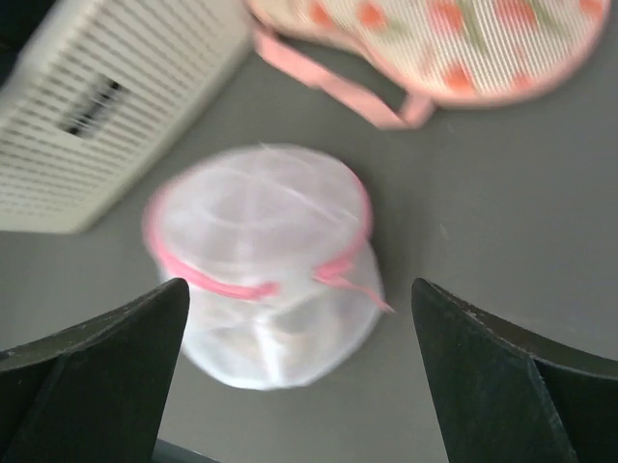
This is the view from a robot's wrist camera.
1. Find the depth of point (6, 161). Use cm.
Close to 28.0cm.
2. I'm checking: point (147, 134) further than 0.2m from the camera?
yep
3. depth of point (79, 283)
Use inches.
About 17.3in.
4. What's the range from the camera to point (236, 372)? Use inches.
It's roughly 11.4in from the lens.
